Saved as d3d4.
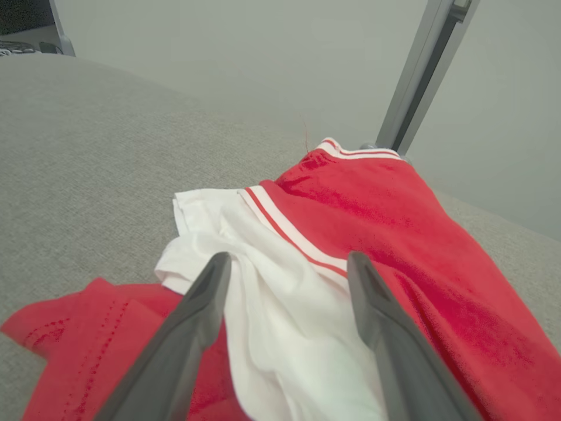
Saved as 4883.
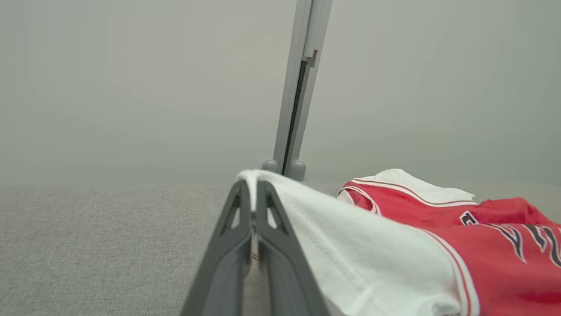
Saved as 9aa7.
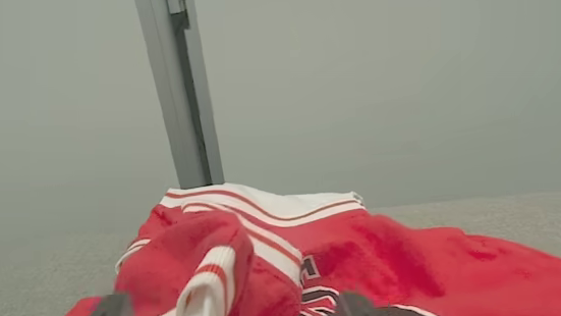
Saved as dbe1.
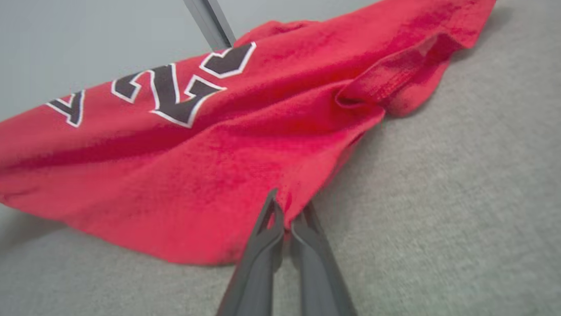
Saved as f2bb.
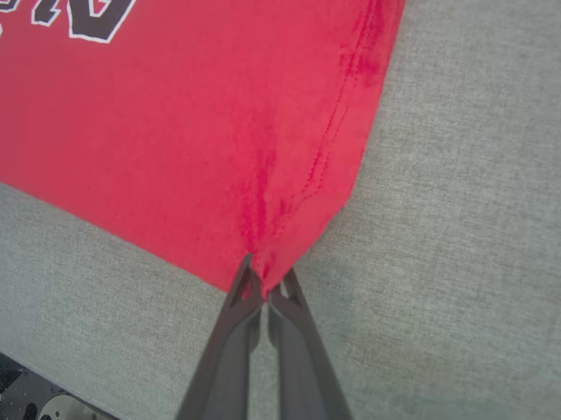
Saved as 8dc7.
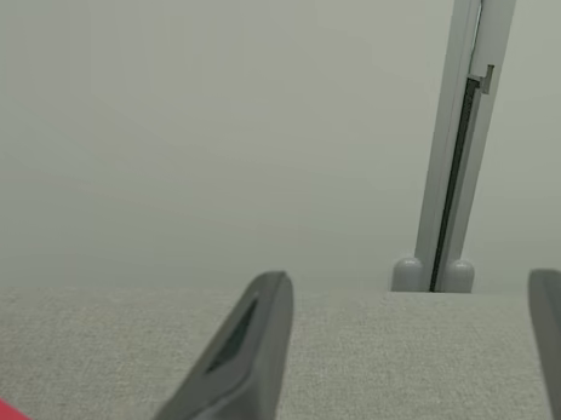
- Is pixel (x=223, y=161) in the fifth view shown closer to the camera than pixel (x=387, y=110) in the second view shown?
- yes
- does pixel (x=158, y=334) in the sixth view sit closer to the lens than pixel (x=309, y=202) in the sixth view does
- yes
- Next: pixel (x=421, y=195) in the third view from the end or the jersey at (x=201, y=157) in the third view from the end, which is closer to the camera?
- pixel (x=421, y=195) in the third view from the end
